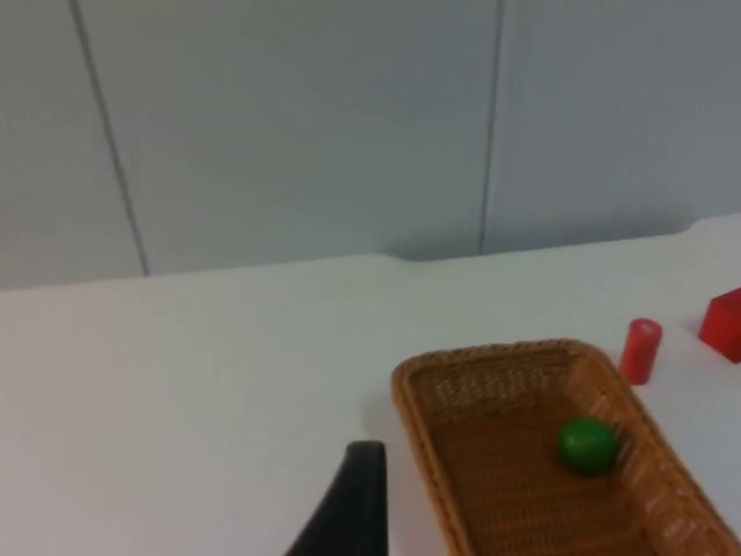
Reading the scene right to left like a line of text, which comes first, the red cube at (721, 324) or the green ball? The red cube.
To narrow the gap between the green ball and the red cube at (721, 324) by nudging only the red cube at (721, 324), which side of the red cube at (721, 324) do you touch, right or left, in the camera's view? Right.
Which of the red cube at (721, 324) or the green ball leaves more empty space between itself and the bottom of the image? The red cube.
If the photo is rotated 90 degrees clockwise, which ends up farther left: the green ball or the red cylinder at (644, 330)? The green ball.
